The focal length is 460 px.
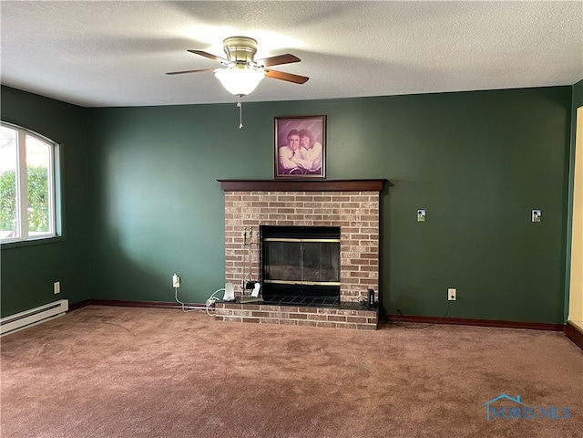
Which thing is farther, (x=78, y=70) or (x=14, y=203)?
(x=14, y=203)

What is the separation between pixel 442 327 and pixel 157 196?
353 cm

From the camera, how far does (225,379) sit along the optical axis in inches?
133

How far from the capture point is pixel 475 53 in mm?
3311

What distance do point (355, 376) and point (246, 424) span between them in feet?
3.36

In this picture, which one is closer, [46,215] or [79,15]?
[79,15]

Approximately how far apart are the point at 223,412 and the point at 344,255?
8.00 feet

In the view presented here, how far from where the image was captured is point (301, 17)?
104 inches

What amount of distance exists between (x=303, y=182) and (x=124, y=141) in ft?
7.47

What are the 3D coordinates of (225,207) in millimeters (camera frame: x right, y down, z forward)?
(-756, -130, 5246)

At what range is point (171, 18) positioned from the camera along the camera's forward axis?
2660mm

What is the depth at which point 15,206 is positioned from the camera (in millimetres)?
4703

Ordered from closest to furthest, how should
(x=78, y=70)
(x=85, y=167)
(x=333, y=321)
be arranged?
(x=78, y=70) < (x=333, y=321) < (x=85, y=167)

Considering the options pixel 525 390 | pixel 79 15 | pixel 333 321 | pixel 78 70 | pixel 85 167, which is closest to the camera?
pixel 79 15

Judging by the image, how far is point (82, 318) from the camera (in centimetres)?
503

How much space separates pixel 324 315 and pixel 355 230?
0.96 metres

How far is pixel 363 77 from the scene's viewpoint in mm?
4039

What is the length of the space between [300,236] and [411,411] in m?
2.54

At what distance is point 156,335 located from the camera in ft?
14.6

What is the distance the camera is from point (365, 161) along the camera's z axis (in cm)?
495

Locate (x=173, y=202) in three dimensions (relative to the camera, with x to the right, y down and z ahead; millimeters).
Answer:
(-1403, -200, 5449)

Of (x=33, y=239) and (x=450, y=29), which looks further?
(x=33, y=239)

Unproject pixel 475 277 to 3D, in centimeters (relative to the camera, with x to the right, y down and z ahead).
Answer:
(191, 61, 474)
